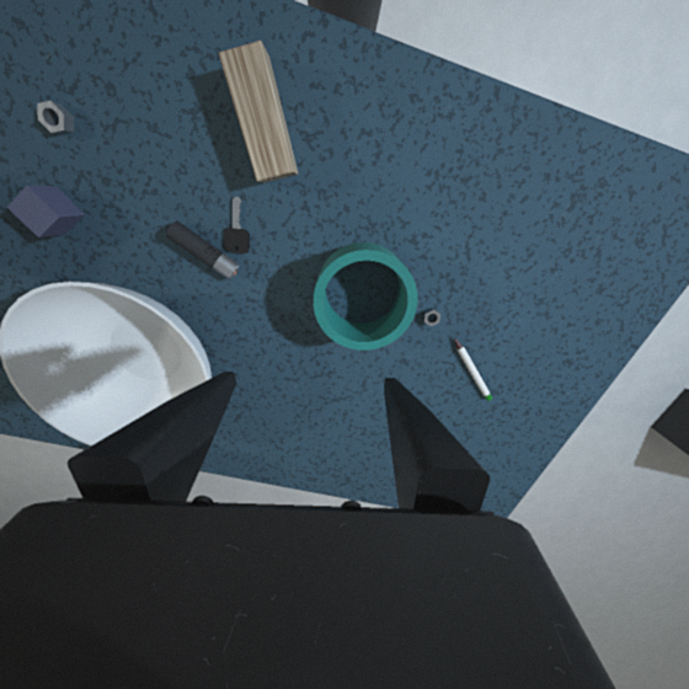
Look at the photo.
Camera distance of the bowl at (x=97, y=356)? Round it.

34 cm

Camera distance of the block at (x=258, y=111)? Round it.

23 cm

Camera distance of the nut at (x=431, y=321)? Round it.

33 cm

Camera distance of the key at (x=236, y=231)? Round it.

29 cm

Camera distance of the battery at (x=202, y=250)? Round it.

28 cm

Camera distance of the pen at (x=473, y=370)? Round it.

35 cm

